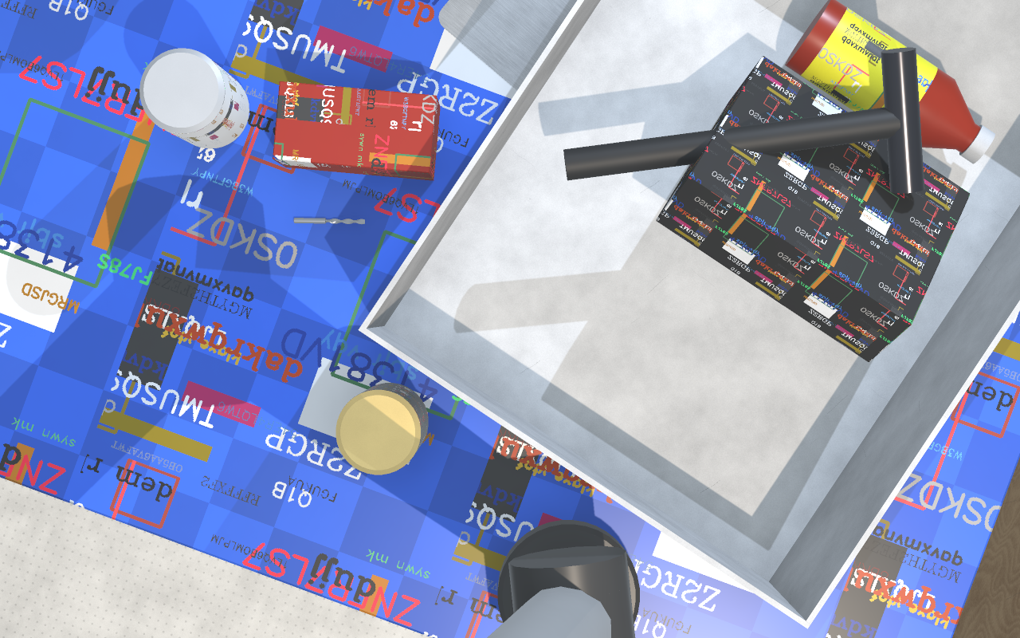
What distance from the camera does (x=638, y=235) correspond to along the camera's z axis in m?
1.323

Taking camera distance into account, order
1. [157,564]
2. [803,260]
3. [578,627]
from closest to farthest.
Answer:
[578,627]
[803,260]
[157,564]

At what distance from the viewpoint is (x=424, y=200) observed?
1.326 metres

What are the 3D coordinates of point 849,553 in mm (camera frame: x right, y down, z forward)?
(252, 174, 1163)

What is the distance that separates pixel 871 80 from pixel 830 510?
1.151ft

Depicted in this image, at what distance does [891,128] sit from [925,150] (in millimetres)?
127

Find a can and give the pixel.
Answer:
(382,428)

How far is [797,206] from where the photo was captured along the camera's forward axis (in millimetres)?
1203

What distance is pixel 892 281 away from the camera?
3.929ft

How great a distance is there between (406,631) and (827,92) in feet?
3.450

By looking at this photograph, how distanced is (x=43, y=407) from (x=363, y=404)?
1.014ft

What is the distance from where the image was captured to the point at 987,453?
1.327m

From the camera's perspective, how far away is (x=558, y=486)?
132.7cm

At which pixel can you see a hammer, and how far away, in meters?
(788, 135), 1.210 meters

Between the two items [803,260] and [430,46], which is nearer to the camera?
[803,260]

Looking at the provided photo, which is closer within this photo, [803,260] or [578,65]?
[803,260]

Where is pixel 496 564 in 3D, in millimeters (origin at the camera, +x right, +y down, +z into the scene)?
(-11, 208, 1328)

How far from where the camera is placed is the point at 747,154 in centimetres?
121.2

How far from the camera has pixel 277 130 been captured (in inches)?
49.26
